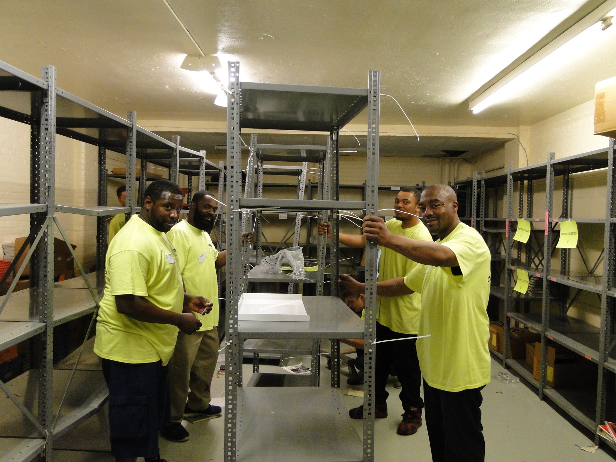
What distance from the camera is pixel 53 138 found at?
69.4 inches

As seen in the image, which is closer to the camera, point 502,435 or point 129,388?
point 129,388

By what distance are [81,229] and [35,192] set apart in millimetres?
3196

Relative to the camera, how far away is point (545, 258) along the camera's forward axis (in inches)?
136

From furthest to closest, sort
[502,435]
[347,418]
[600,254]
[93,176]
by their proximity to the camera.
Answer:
[93,176] → [600,254] → [502,435] → [347,418]

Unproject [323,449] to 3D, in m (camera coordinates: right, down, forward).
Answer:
(0.06, 0.84, 1.45)

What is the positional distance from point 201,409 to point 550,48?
3629 millimetres

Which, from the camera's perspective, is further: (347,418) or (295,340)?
(295,340)

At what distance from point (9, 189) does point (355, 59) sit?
3477 mm

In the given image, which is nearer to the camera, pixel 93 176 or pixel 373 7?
pixel 373 7

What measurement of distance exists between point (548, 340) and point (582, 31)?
8.74 ft

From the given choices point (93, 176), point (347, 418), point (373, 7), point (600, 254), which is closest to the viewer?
point (347, 418)

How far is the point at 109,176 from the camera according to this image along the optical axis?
17.0 ft

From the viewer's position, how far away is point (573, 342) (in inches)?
121

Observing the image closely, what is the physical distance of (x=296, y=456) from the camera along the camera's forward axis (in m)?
1.41

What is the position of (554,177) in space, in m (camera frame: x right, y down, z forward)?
(2.68, -0.58, 4.11)

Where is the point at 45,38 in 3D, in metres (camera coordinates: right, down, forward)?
(-1.94, -1.42, 2.78)

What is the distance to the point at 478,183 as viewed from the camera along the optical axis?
5.68 meters

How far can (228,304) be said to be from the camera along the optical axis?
1394 mm

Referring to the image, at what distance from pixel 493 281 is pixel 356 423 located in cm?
332

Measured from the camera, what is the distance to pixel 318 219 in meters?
2.75

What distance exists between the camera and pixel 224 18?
246cm

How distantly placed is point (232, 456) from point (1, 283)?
151 centimetres
